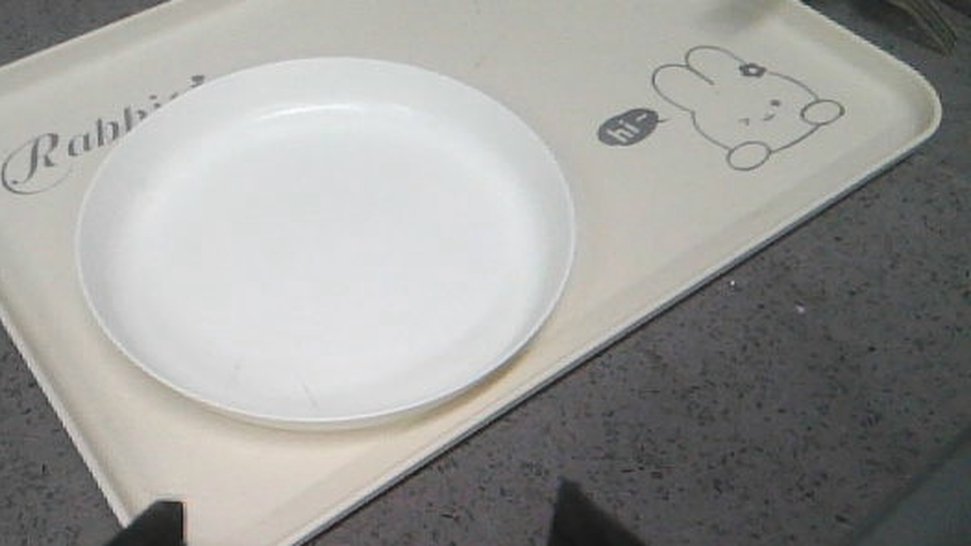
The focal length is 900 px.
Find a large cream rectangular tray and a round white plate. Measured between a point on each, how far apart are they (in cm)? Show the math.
Large cream rectangular tray: at (705, 111), depth ≈ 39.6 cm
Round white plate: at (328, 241), depth ≈ 35.2 cm
Difference across the image ≈ 17.3 cm
Depth difference = 39.6 - 35.2 = 4.4 cm
Straight-line distance = √(difference across the image² + depth difference²) = √(17.3² + 4.4²) = 17.9 cm
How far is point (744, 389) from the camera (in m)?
0.32
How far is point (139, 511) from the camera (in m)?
0.29
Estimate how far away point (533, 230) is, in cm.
34.6
